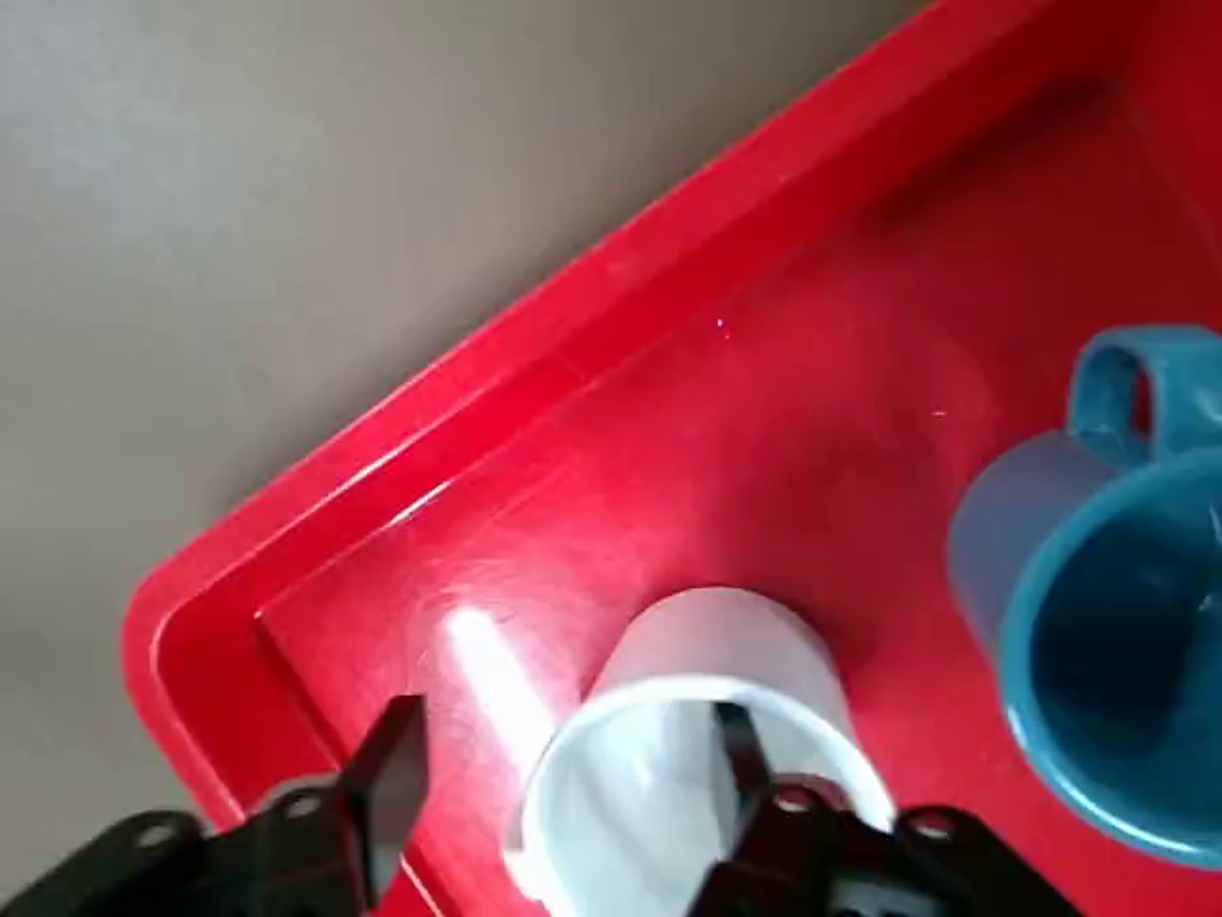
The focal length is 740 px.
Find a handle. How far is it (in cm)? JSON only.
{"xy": [1177, 358], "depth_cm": 12.9}
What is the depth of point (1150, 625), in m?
0.181
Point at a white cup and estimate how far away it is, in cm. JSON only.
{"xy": [613, 831], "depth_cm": 19.0}
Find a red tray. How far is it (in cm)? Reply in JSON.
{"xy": [757, 396], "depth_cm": 19.7}
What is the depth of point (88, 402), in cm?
24.0
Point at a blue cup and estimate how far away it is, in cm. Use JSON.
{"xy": [1121, 568], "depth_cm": 18.1}
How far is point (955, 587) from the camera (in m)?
0.184
